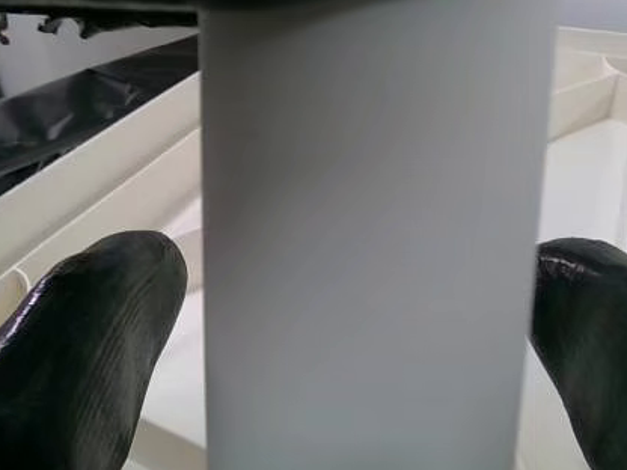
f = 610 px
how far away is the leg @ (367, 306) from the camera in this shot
2.6 inches

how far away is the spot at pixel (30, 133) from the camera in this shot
19.3 inches

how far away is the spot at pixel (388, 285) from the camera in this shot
2.5 inches

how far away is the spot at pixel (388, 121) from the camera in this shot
2.4 inches

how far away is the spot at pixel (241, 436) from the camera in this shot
2.9 inches

